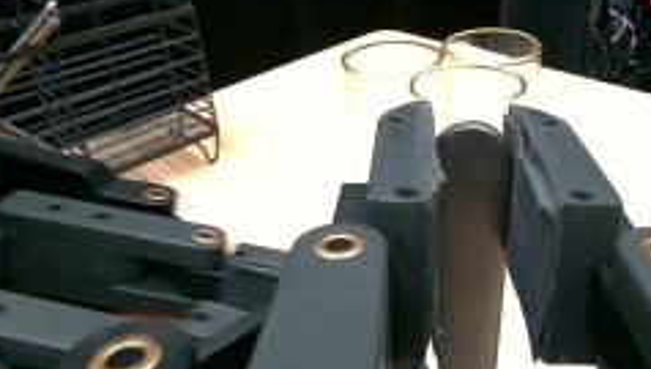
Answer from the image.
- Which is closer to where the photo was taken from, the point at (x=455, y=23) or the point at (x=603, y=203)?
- The point at (x=603, y=203).
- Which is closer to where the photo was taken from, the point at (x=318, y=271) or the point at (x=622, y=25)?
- The point at (x=318, y=271).
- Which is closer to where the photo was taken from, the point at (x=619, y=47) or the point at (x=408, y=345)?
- The point at (x=408, y=345).
